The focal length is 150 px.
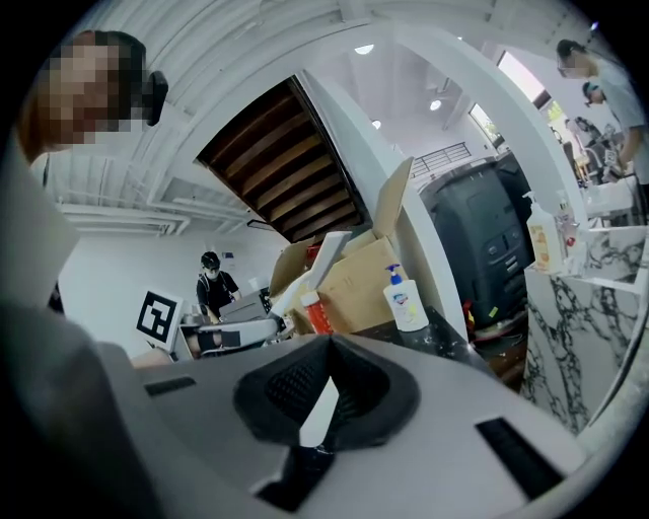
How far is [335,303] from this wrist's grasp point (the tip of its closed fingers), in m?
0.434

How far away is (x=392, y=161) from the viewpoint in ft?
2.106

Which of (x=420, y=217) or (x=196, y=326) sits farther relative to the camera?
(x=420, y=217)

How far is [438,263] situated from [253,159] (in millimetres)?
1924

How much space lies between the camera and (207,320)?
0.182 metres

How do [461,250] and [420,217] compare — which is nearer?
[420,217]

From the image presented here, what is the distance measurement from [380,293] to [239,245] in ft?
10.974

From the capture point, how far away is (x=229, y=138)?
119.4cm

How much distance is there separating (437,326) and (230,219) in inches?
125.26

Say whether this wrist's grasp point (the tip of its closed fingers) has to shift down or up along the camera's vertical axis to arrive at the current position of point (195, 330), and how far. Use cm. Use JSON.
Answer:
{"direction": "down", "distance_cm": 3.7}

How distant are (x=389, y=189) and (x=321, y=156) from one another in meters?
1.464

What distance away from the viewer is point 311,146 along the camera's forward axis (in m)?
1.454

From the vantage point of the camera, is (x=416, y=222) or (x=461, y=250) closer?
(x=416, y=222)

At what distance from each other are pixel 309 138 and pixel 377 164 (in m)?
1.220

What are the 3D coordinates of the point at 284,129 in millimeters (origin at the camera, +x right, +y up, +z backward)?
(-459, 1338, -1276)

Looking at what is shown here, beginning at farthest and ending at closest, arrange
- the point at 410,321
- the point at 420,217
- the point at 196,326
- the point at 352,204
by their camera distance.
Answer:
1. the point at 352,204
2. the point at 420,217
3. the point at 410,321
4. the point at 196,326

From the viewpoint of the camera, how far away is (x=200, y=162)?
1219 mm

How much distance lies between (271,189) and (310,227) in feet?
3.027

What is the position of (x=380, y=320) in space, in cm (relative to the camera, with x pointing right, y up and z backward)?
(18.4, -22.3, -50.3)

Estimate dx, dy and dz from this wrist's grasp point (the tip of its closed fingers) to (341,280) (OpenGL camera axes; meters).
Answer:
(0.049, -0.021, -0.393)

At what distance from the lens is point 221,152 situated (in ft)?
4.096

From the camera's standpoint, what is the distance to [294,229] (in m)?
2.529

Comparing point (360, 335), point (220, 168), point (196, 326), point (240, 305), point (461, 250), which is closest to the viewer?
point (196, 326)

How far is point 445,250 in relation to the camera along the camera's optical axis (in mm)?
793

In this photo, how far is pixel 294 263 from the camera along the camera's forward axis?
78.7 centimetres

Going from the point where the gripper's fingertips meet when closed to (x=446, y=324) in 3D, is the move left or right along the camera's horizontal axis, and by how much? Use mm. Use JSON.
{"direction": "right", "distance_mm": 316}

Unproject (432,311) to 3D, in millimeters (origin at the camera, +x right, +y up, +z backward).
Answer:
(331, -171, -418)
